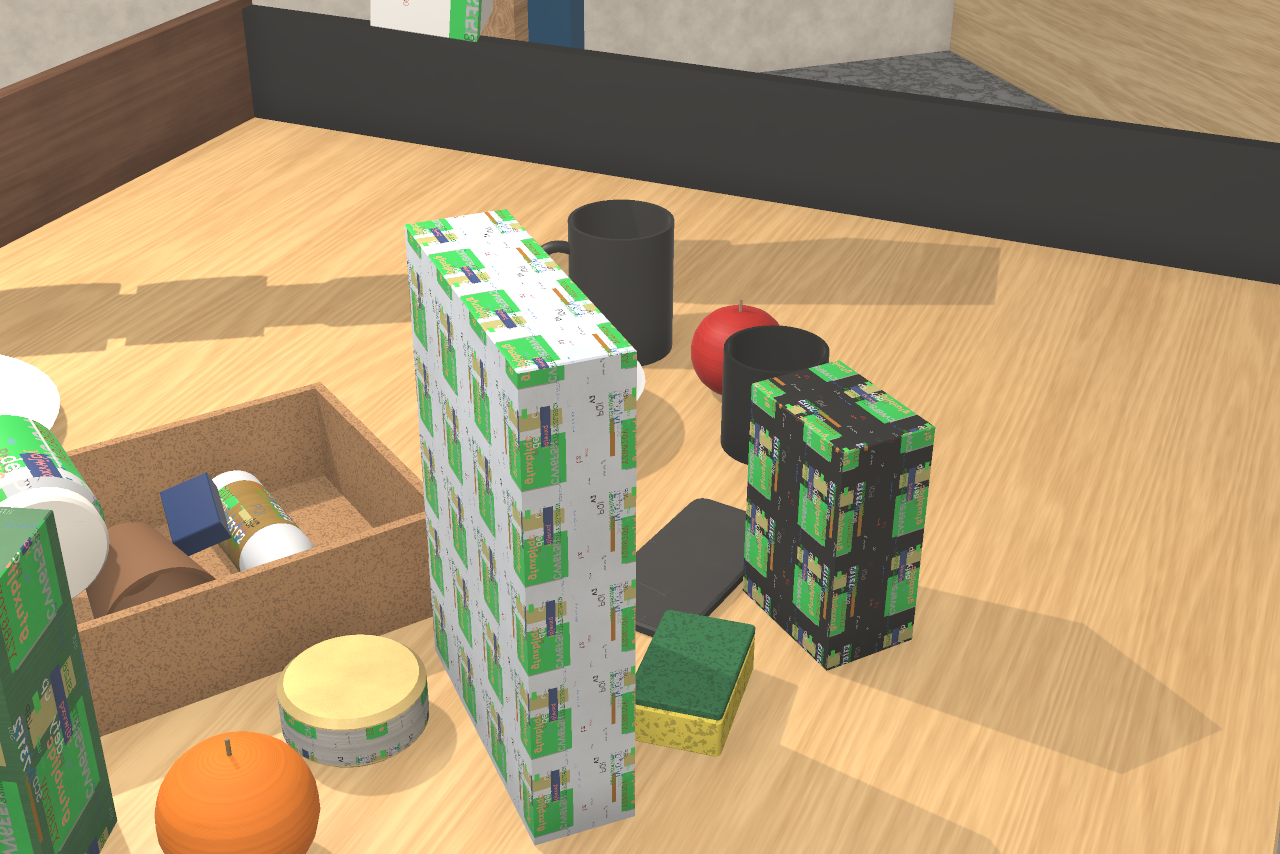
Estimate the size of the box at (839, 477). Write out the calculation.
Physical size ≈ 18.6 cm
Edge pixels: (831, 668), (845, 364)
Size in pixels = sqrt((845 - 831)^2 + (668 - 364)^2) = 304 px
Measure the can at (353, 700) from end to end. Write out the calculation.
Physical size ≈ 8.3 cm
Edge pixels: (279, 707), (427, 694)
Size in pixels = sqrt((427 - 279)^2 + (707 - 694)^2) = 149 px
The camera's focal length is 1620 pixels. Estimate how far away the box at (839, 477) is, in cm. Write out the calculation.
Depth = focal length * physical size / size in pixels = 1620 * 18.6 / 304 = 99.1 cm
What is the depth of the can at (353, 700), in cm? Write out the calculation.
Depth = focal length * physical size / size in pixels = 1620 * 8.3 / 149 = 90.2 cm
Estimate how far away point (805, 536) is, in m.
0.973
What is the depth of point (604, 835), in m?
0.868
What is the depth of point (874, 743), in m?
0.933
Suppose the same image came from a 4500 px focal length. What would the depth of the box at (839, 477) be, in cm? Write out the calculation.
Depth = focal length * physical size / size in pixels = 4500 * 18.6 / 304 = 275.3 cm
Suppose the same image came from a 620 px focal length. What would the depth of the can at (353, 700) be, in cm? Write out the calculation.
Depth = focal length * physical size / size in pixels = 620 * 8.3 / 149 = 34.5 cm
